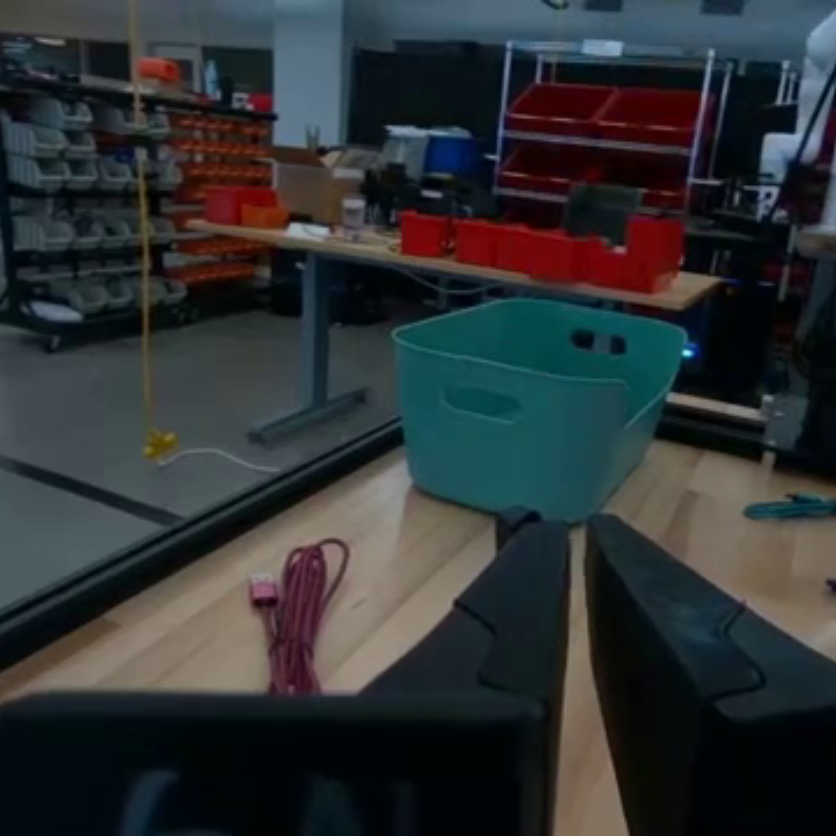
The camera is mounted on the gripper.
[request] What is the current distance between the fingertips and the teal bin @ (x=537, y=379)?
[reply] about 0.394 m
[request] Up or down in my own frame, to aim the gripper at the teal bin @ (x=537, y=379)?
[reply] down
